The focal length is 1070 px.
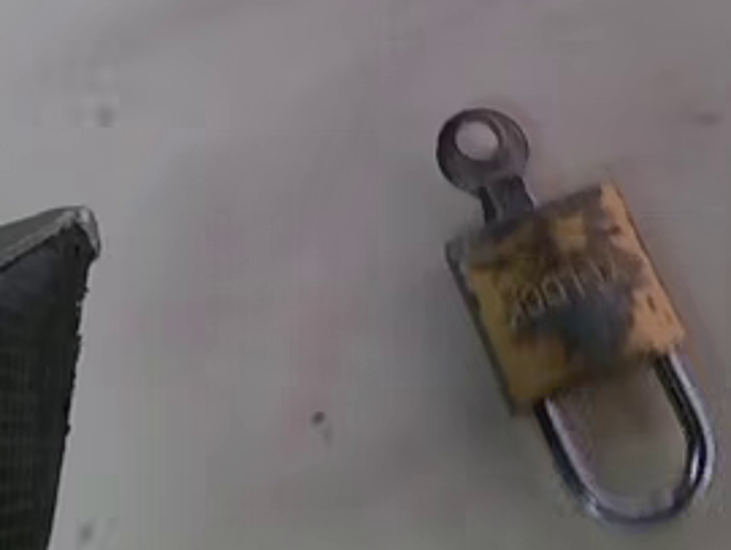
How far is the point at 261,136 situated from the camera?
14.9 cm

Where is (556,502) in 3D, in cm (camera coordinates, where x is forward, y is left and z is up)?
(12.9, -2.3, -2.7)

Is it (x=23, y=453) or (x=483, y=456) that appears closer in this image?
(x=23, y=453)

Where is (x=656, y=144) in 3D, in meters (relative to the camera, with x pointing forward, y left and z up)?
(0.141, -0.039, 0.017)

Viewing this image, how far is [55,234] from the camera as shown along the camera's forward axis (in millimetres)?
93

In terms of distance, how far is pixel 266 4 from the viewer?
0.16 m

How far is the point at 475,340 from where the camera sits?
0.14 meters

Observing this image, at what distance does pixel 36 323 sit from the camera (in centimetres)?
8.7

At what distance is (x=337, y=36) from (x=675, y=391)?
0.222 ft

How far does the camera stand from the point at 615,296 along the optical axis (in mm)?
127

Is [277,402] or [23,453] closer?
[23,453]

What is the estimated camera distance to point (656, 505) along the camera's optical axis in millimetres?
127

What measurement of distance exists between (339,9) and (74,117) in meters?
0.04

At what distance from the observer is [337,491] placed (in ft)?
0.43

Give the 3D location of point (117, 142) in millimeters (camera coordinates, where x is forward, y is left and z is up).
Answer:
(151, 35, 19)

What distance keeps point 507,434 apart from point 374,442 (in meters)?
0.02

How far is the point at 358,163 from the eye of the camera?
146 mm

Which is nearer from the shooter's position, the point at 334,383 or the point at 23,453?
the point at 23,453

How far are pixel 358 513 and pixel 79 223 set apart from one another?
2.07 inches

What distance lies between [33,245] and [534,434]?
0.07 meters

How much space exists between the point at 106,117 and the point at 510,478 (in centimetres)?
7.5
